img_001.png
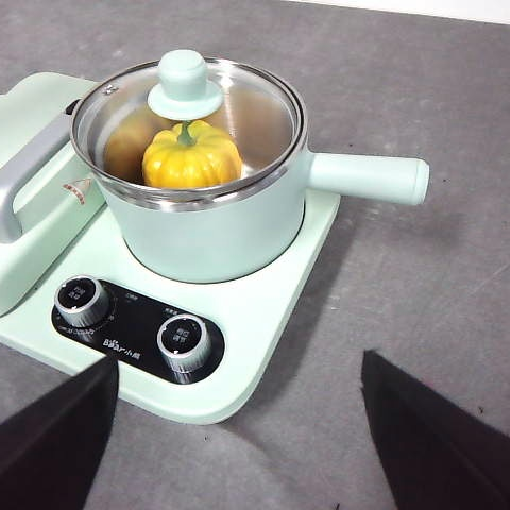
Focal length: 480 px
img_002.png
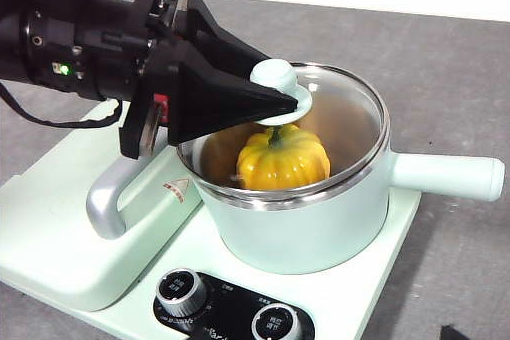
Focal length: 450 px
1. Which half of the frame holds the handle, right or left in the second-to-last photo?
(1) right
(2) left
1
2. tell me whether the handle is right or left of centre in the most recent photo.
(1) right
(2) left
1
